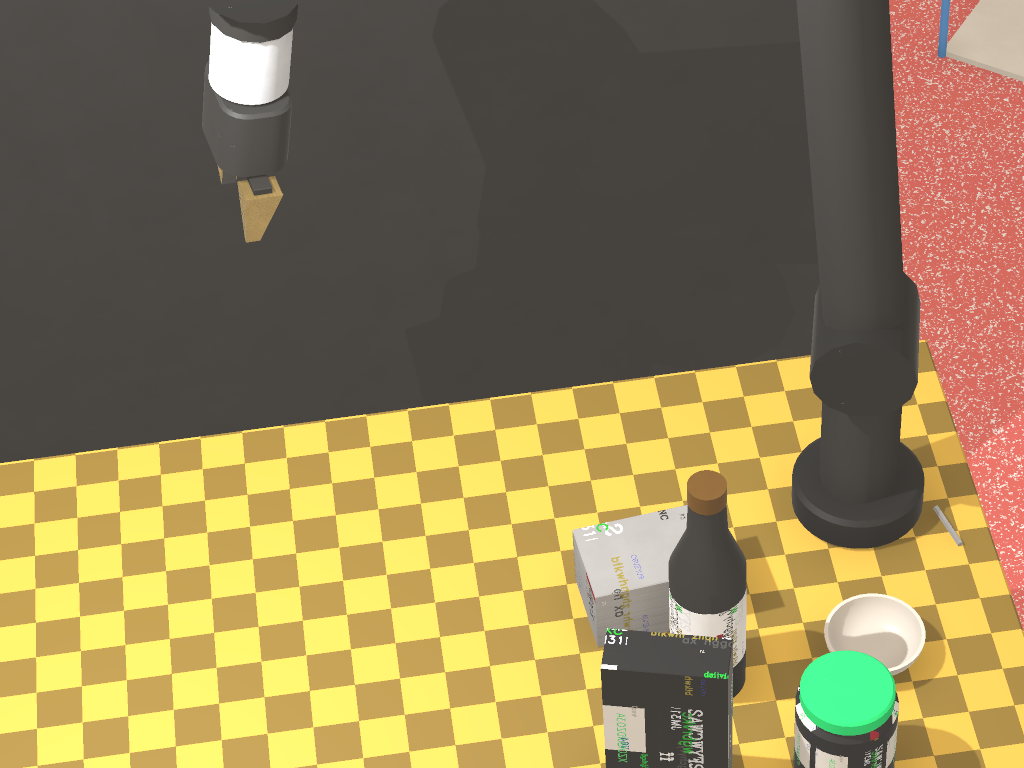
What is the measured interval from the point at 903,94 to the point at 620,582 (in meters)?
1.618

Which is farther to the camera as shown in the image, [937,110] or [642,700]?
[937,110]

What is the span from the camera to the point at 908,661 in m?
2.168

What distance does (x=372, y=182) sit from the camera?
2.596m

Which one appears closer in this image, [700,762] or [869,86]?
[869,86]

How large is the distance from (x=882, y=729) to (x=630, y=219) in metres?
0.768

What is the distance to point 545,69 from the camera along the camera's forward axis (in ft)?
8.282

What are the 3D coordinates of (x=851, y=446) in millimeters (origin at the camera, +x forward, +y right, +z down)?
(2224, 276, 51)

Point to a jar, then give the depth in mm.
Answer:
[846,713], 2041 mm

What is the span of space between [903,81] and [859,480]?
151.6 cm

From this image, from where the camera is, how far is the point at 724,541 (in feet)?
6.780

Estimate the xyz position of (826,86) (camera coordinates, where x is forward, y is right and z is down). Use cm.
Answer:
(195.7, 22.5, -21.3)

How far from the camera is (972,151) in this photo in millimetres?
3566

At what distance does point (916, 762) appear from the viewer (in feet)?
6.997

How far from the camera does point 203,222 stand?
260.5cm

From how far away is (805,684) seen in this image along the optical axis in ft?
6.765

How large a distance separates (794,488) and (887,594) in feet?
0.393

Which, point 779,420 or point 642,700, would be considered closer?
point 642,700
